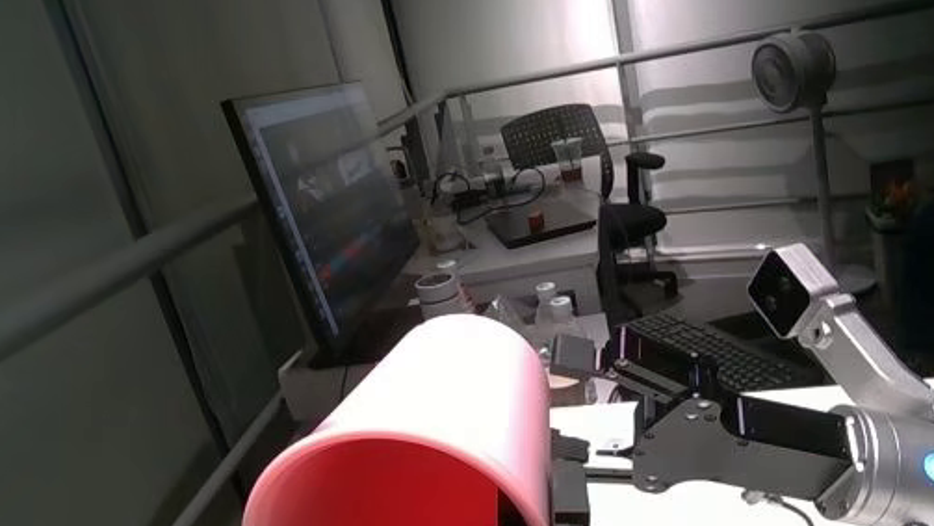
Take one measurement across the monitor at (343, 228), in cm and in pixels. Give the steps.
Actual size ≈ 35.8 cm
Edges: (290, 92), (373, 305)
Size in pixels = √((373 − 290)² + (305 − 92)²) = 229 px
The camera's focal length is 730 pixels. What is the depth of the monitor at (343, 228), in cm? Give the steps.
Distance = focal length × actual size ÷ size in pixels = 730 × 35.8 ÷ 229 = 114.1 cm
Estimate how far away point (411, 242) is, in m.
1.54
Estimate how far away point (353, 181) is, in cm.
129.4
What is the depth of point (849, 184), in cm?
299.2
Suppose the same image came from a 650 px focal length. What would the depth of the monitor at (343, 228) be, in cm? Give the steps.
Distance = focal length × actual size ÷ size in pixels = 650 × 35.8 ÷ 229 = 101.6 cm
